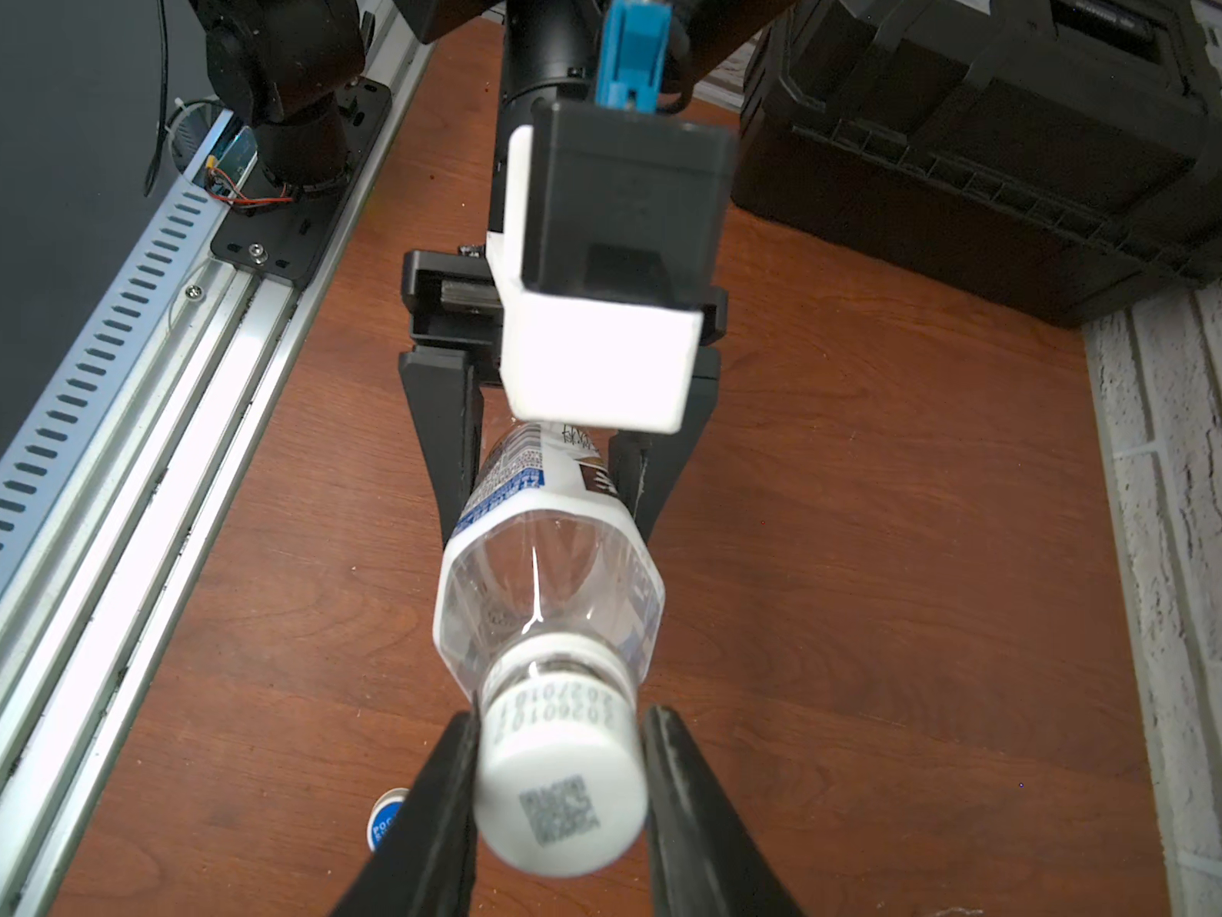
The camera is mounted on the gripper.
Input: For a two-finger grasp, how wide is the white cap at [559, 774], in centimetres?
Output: 2.5 cm
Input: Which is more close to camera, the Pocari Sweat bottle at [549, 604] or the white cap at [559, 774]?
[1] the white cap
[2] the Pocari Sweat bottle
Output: 1
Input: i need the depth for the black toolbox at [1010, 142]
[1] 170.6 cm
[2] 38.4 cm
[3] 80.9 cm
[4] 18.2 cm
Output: 2
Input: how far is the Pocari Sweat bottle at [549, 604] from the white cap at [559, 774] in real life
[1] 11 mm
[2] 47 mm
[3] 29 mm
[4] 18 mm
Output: 3
